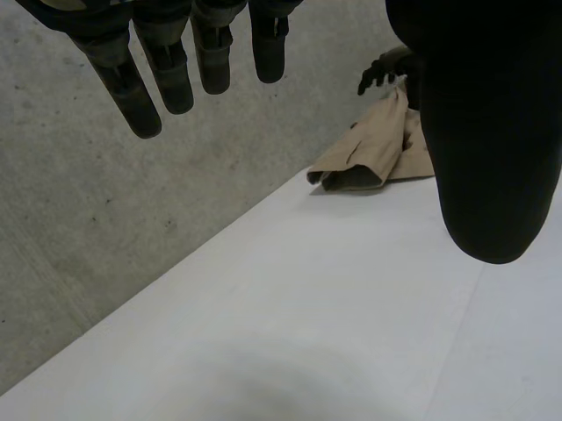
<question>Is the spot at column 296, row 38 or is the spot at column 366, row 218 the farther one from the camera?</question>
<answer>The spot at column 296, row 38.</answer>
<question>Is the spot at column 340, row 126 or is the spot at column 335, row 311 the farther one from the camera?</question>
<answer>The spot at column 340, row 126.</answer>
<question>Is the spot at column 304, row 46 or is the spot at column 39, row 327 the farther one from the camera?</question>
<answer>The spot at column 304, row 46.</answer>
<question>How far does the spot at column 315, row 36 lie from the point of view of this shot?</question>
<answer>Roughly 104.2 cm.</answer>
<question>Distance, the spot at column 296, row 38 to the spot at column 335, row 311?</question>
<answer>Roughly 88.9 cm.</answer>
